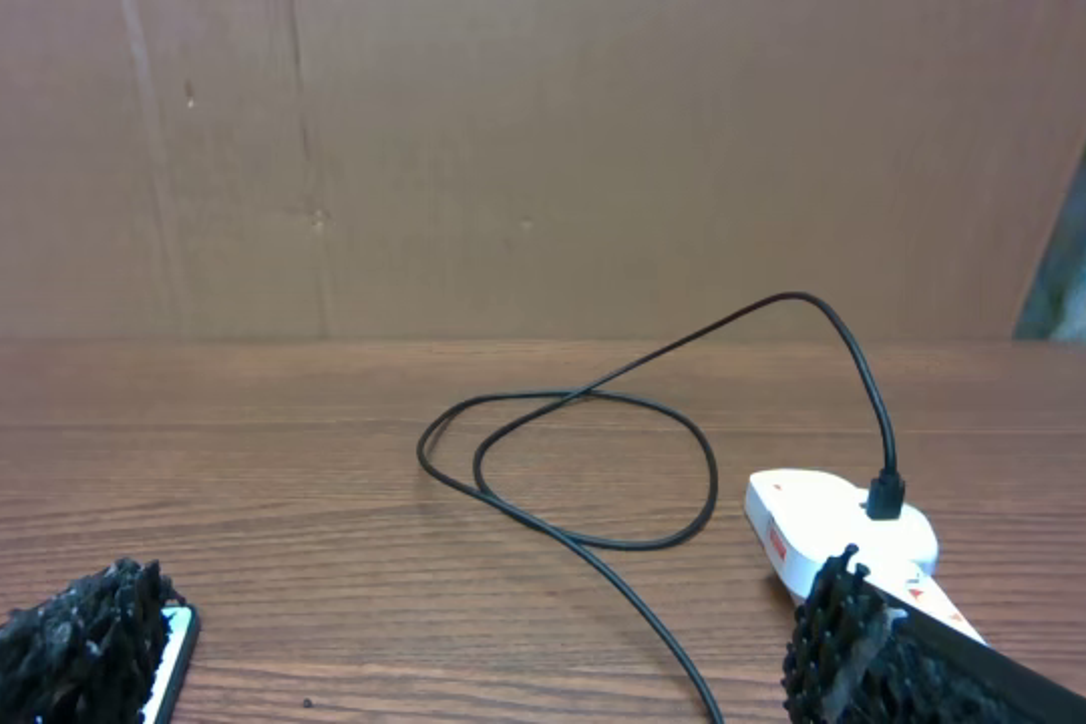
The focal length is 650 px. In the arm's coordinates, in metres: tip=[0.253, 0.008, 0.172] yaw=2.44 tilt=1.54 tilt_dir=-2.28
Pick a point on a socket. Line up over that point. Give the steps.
Socket: pixel (839, 527)
Spot straight below the gripper: below the image
Offset right in the image ~ 0.162 m
Offset up in the image ~ 0.168 m
Image right, in the arm's axes = (cos(yaw), sin(yaw)) = (cos(2.44), sin(2.44)) = (-0.764, 0.645)
Image up, in the arm's axes = (-sin(yaw), cos(yaw)) = (-0.645, -0.764)
Move = offset right * image right + offset up * image up = 0.162 * (-0.764, 0.645) + 0.168 * (-0.645, -0.764) = (-0.232, -0.024) m
Goal = tip + move = (0.253, 0.008) + (-0.232, -0.024) = (0.021, -0.016) m
Length of the move = sqrt((-0.232)**2 + (-0.024)**2) = 0.233 m
Lined up already (within 0.02 m)? 0.233 >= 0.02, so no
